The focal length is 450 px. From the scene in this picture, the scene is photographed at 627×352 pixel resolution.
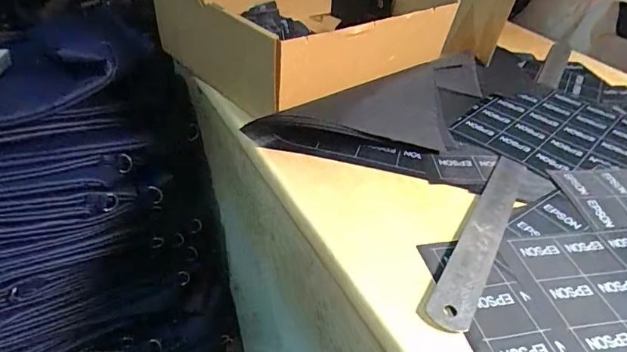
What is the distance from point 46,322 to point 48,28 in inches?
24.69

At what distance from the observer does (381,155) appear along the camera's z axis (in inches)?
17.78

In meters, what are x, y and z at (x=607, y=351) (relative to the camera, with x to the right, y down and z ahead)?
(0.188, 0.112, 0.290)

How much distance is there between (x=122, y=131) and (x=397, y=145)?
38.3 centimetres

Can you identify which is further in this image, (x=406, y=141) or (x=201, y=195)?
(x=201, y=195)

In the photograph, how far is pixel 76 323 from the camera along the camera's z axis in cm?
66.0

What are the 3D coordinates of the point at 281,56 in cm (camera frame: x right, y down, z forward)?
(-2.9, -10.9, 41.2)

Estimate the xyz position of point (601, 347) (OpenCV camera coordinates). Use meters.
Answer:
(0.185, 0.110, 0.291)

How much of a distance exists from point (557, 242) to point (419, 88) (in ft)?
0.694

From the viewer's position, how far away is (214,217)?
30.35 inches

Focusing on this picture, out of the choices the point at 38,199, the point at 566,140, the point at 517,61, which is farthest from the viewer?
the point at 517,61

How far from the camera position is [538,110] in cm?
53.5

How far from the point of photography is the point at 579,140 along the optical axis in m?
0.492

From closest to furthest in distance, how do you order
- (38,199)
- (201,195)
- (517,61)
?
1. (38,199)
2. (517,61)
3. (201,195)

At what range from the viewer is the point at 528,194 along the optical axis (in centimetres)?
41.3

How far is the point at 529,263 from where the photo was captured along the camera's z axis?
0.346m

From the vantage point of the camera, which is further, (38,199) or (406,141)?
(38,199)

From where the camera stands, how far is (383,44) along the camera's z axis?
1.584ft

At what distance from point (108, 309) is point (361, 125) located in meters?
0.512

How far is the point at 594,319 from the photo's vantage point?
30.9cm

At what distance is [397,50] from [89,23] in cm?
67.8

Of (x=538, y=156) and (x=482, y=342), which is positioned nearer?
(x=482, y=342)

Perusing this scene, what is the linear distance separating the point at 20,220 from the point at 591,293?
608 millimetres
